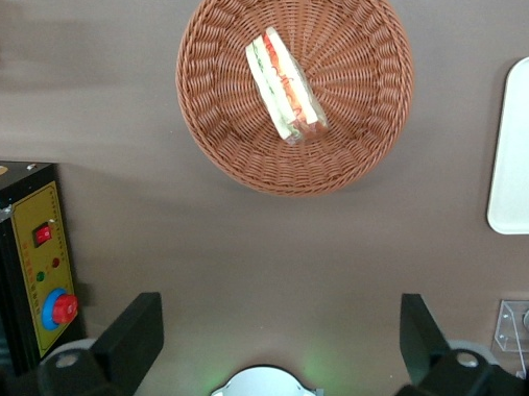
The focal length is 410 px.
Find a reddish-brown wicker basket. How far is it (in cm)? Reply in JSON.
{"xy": [336, 23], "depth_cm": 51.9}
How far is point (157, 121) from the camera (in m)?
0.571
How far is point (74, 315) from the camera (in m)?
0.623
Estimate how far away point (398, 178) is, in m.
0.604
